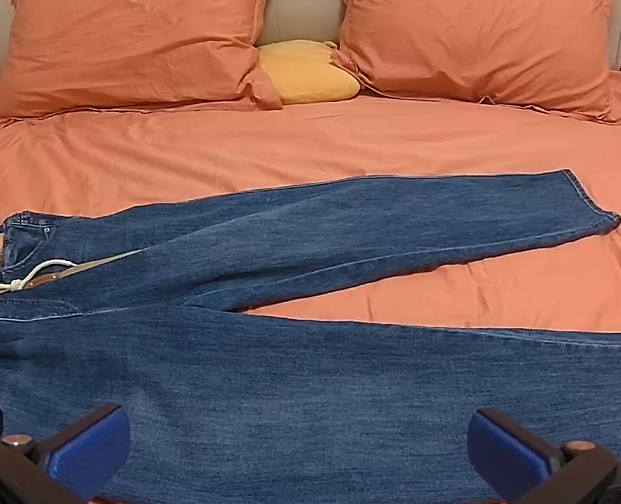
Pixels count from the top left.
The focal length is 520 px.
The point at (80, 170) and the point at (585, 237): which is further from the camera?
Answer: The point at (80, 170)
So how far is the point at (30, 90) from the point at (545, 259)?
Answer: 109.4 centimetres
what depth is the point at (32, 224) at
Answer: 65.9 centimetres
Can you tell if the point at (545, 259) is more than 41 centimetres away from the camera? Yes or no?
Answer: Yes
